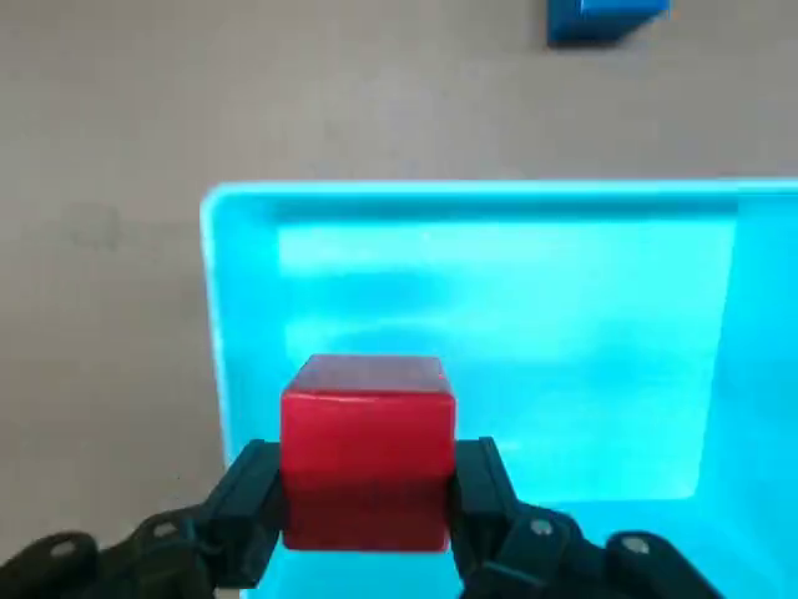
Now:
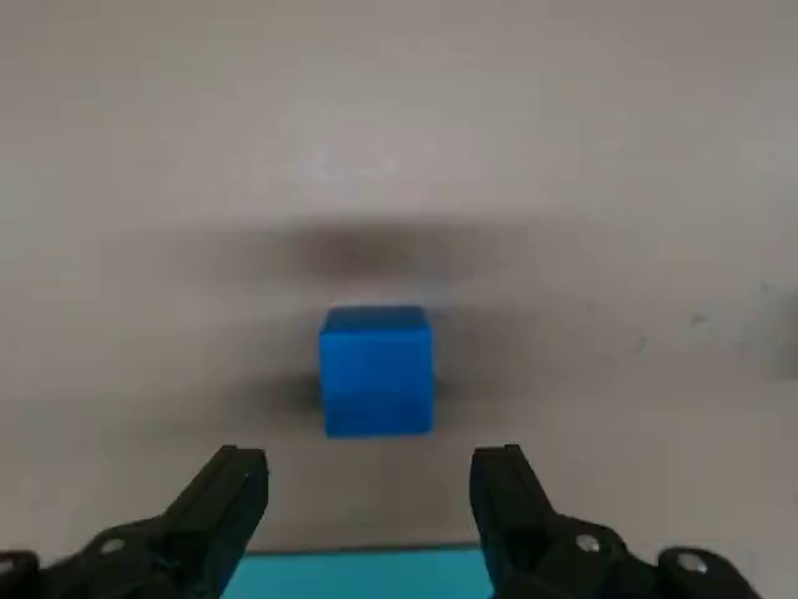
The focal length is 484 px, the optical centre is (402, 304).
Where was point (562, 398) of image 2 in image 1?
[750, 48]
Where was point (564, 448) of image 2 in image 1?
[746, 102]
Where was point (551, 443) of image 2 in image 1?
[735, 96]
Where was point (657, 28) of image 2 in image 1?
out of view
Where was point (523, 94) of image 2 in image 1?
out of view
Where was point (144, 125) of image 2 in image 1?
out of view
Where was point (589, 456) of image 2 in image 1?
[768, 111]
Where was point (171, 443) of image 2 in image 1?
[397, 82]
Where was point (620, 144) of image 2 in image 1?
out of view
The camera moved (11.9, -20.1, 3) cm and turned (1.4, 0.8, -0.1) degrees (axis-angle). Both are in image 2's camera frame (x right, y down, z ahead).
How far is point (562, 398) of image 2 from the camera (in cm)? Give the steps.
In image 1: (750, 48)
Lens distortion: small
Without the rotation = (750, 48) rotated by (-1.4, -0.8, 0.1) degrees = (736, 66)
Disparity in y = 66 - 398 = -332 px
Pixels from centre = 66 - 304 = -238 px
Depth = (focal length * move down - pixels from centre * move ahead) / disparity = (484 * (-20.1) - (-238) * 3) / (-332) = (-9728.4 - (-714)) / (-332) = -9014.4 / (-332) = 27.2 cm
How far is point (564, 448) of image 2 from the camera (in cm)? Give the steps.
In image 1: (746, 102)
Lens distortion: small
Without the rotation = (746, 102) rotated by (-1.4, -0.8, 0.1) degrees = (733, 118)
Disparity in y = 118 - 448 = -330 px
Pixels from centre = 118 - 304 = -186 px
Depth = (focal length * move down - pixels from centre * move ahead) / disparity = (484 * (-20.1) - (-186) * 3) / (-330) = (-9728.4 - (-558)) / (-330) = -9170.4 / (-330) = 27.8 cm
